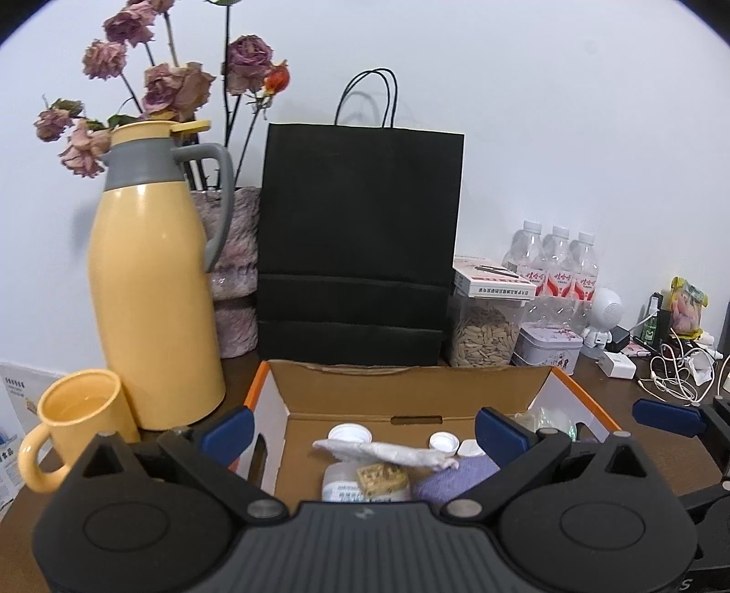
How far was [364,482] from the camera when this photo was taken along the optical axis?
219mm

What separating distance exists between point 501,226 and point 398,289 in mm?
245

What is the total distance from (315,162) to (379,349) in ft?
0.878

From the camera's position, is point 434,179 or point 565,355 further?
point 565,355

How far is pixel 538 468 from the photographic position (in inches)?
2.88

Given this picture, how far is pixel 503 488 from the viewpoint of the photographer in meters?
0.066

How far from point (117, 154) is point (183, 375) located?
9.32 inches

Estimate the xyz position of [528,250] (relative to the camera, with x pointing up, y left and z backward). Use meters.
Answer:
(0.132, -0.275, -0.515)

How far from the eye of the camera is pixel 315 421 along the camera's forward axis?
358mm

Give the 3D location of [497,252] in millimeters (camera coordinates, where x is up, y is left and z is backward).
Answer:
(134, -230, -552)

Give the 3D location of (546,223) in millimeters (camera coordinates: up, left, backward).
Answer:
(192, -330, -533)

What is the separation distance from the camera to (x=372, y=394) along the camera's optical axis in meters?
0.358

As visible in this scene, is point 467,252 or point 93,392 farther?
point 467,252

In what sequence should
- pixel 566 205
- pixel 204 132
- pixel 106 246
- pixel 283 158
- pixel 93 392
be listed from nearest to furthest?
pixel 106 246 < pixel 93 392 < pixel 283 158 < pixel 204 132 < pixel 566 205

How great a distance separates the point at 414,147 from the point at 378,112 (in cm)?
14.3

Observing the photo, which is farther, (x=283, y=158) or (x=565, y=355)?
(x=565, y=355)

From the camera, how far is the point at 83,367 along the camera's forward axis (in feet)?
1.943

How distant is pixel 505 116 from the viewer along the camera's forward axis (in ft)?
1.500

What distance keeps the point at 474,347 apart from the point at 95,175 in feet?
1.837

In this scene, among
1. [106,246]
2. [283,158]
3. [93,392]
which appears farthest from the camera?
[283,158]

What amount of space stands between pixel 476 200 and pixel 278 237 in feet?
1.072

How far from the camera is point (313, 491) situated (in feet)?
0.889

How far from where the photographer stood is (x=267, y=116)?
1.460 ft
